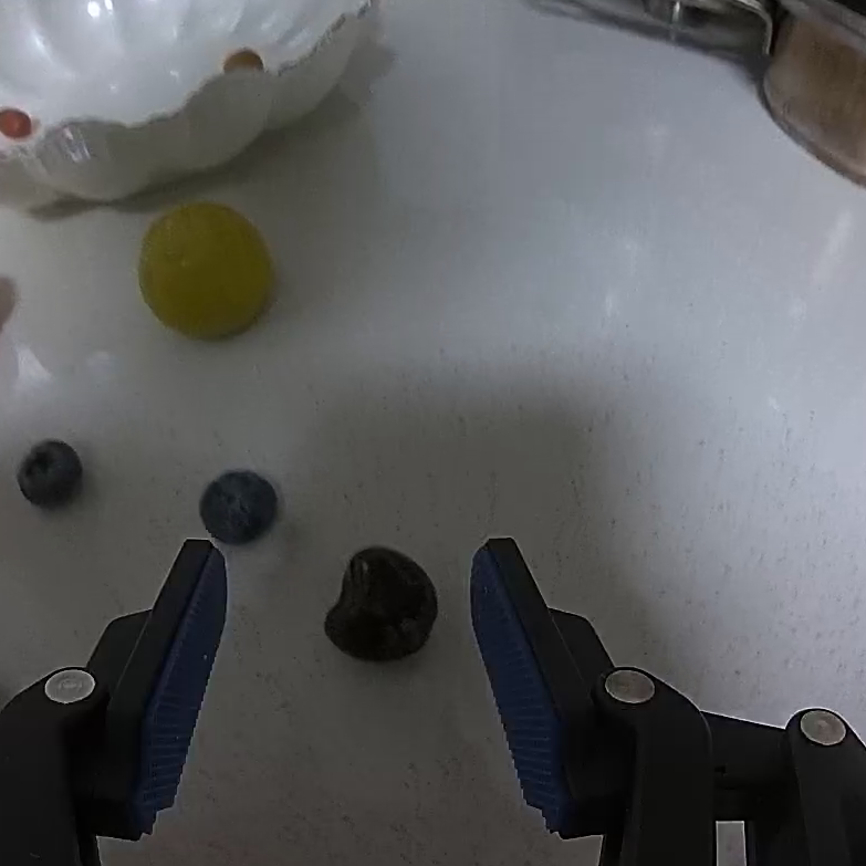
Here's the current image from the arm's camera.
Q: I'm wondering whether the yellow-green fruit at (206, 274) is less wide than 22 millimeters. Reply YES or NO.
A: NO
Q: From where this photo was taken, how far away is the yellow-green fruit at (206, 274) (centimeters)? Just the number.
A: 22.4
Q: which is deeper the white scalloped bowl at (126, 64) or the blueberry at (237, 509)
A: white scalloped bowl
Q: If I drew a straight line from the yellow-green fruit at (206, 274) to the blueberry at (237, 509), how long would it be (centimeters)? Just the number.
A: 8.1
